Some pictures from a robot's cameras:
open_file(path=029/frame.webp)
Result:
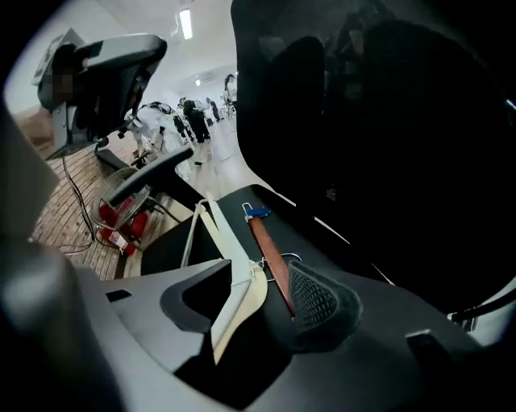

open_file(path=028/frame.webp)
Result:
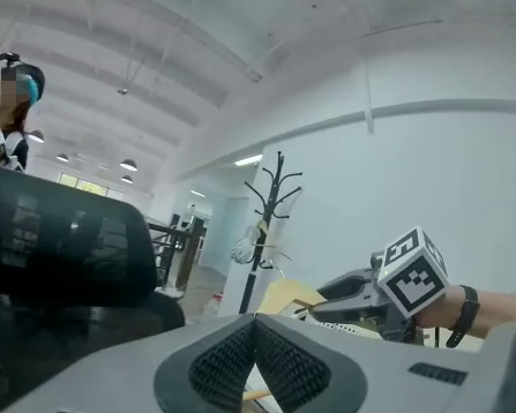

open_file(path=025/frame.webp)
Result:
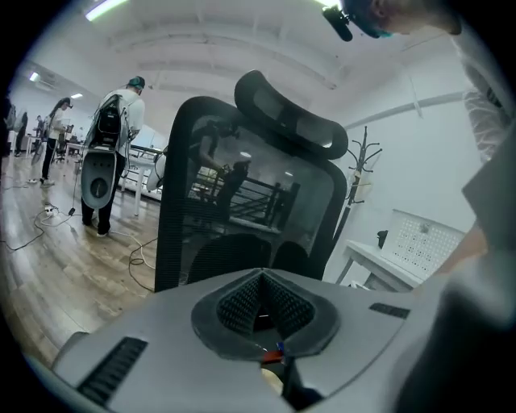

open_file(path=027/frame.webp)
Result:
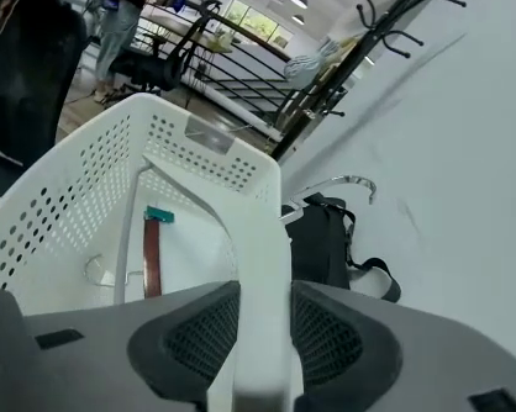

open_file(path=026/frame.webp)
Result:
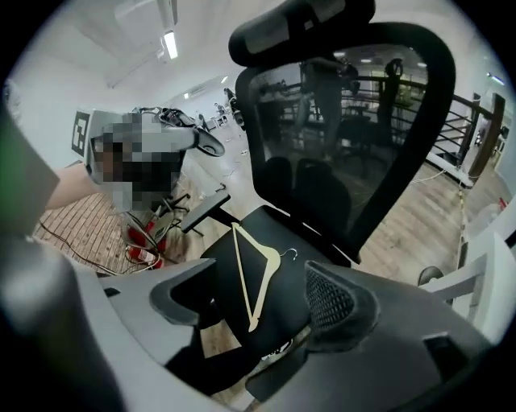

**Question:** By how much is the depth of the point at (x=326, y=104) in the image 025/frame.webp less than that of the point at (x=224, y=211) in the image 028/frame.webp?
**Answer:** 313.3 centimetres

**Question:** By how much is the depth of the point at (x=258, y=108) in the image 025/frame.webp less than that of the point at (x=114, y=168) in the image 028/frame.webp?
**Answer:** 432.5 centimetres

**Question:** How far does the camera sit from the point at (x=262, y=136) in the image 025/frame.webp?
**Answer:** 27.6 centimetres

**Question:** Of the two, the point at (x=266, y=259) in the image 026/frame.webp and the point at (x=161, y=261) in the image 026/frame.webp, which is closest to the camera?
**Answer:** the point at (x=266, y=259) in the image 026/frame.webp

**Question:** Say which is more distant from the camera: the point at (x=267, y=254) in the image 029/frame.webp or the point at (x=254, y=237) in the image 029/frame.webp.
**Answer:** the point at (x=254, y=237) in the image 029/frame.webp

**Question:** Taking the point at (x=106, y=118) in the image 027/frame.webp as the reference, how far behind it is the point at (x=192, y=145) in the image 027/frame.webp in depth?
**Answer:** 10.5 centimetres

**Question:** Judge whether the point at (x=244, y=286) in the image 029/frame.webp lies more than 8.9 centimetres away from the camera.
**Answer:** yep

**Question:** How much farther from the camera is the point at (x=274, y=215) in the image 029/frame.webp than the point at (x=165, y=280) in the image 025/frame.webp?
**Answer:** 11.7 centimetres

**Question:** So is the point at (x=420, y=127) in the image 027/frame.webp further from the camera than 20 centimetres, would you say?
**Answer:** yep

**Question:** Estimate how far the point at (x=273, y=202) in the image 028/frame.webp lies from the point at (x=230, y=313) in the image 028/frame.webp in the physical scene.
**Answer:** 102.1 centimetres

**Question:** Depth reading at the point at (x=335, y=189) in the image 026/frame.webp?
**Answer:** 25.1 centimetres

